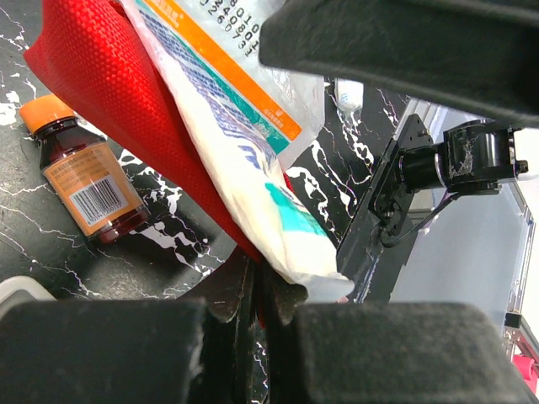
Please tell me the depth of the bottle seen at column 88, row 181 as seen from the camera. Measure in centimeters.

20.4cm

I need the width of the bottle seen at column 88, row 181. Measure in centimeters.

4.3cm

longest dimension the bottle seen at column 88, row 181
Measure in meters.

0.098m

